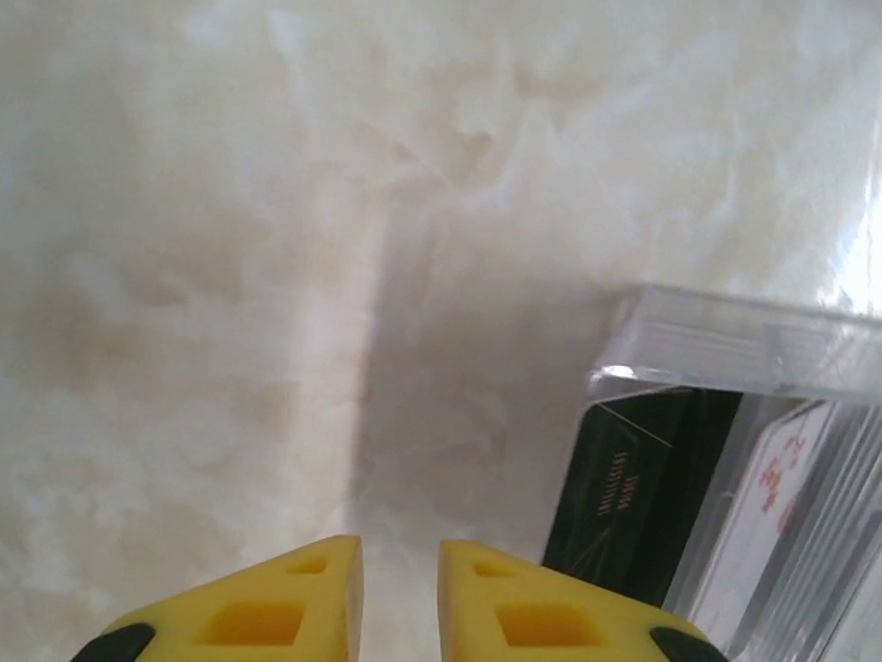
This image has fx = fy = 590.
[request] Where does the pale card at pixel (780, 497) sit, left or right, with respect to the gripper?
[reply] Right.
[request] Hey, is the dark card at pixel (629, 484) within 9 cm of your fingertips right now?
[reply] Yep.
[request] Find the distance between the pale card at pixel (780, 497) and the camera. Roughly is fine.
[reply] 13 cm.
